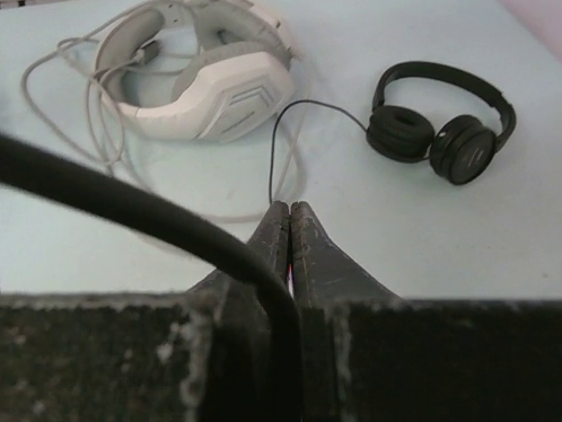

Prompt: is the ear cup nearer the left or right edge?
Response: right

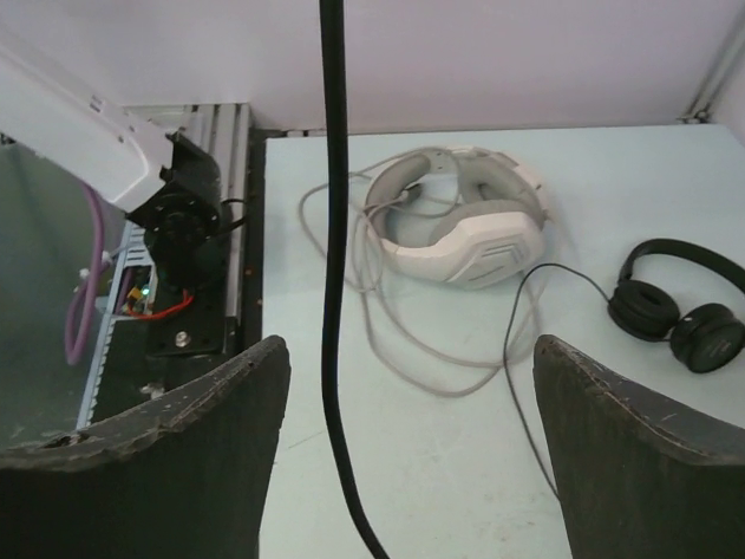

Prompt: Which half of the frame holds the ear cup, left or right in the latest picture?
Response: right

